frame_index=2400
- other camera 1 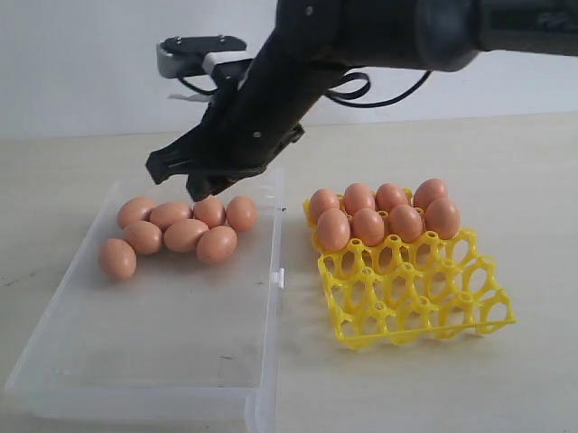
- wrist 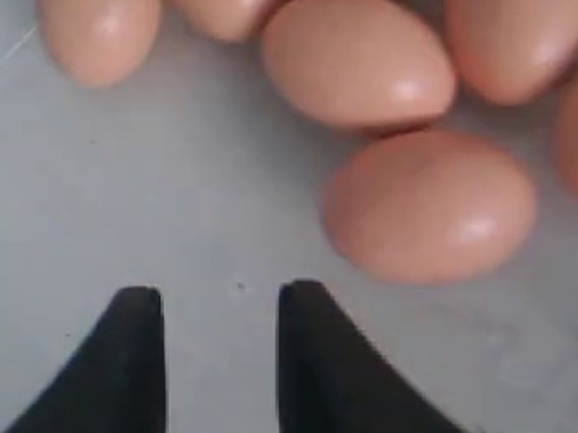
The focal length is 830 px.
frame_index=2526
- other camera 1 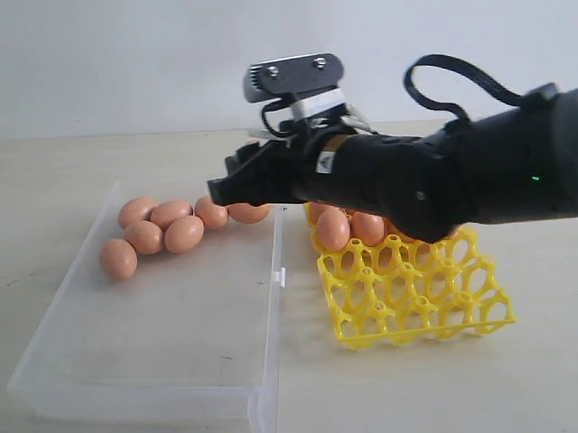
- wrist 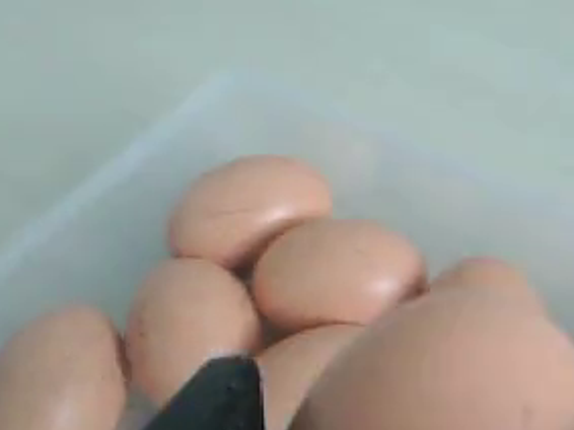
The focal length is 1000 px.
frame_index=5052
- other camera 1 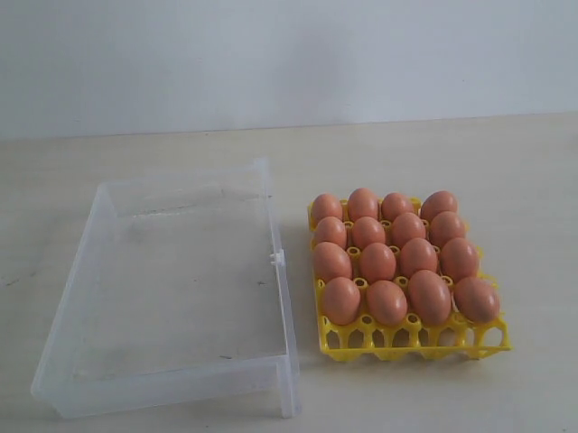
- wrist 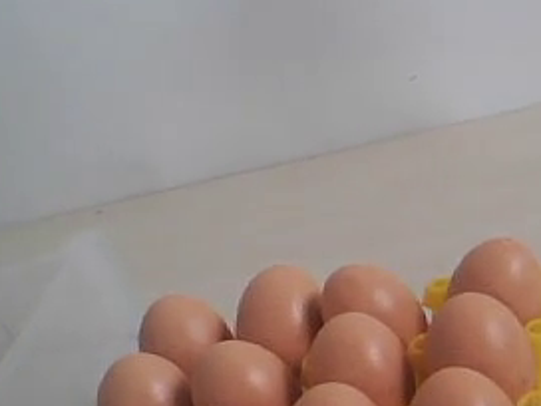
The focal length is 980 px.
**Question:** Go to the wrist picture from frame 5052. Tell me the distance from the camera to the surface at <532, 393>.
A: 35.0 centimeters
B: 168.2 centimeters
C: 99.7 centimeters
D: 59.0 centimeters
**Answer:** A: 35.0 centimeters

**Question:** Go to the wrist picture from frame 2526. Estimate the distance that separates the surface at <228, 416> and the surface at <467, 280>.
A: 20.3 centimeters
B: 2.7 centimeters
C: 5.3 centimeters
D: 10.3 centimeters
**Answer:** A: 20.3 centimeters

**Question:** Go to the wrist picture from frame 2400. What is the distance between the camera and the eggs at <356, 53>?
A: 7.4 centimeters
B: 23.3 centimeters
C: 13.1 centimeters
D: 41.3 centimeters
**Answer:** B: 23.3 centimeters

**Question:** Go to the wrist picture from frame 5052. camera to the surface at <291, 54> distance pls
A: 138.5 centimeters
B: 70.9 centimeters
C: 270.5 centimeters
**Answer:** B: 70.9 centimeters

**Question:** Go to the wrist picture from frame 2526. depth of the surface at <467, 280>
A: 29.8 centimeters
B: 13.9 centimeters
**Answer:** A: 29.8 centimeters

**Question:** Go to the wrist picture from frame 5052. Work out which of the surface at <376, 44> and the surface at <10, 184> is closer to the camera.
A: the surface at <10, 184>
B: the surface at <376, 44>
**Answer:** B: the surface at <376, 44>

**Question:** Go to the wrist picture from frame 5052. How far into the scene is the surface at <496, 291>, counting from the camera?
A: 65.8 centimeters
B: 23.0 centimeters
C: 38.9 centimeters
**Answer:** C: 38.9 centimeters

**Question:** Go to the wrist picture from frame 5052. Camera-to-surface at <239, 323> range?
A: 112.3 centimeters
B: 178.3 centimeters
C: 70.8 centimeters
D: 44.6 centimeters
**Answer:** D: 44.6 centimeters

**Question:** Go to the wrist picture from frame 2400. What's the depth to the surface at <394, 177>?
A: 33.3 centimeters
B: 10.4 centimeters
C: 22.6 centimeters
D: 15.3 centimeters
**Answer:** C: 22.6 centimeters

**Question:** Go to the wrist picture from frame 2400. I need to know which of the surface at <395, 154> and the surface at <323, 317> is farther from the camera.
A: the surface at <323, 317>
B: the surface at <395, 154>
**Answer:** B: the surface at <395, 154>

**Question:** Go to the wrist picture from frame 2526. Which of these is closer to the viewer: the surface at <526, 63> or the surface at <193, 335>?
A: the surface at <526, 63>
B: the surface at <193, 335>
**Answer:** B: the surface at <193, 335>

